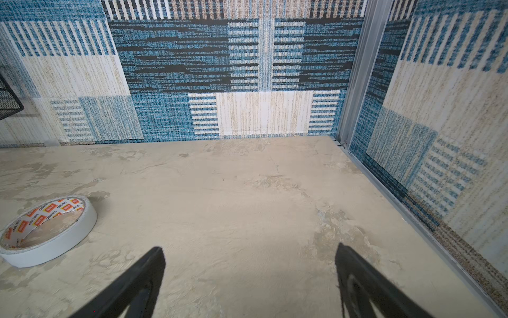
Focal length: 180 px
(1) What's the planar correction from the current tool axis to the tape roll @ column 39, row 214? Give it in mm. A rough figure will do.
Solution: left 300 mm, then down 97 mm
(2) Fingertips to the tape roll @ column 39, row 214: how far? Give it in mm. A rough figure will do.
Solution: 343 mm
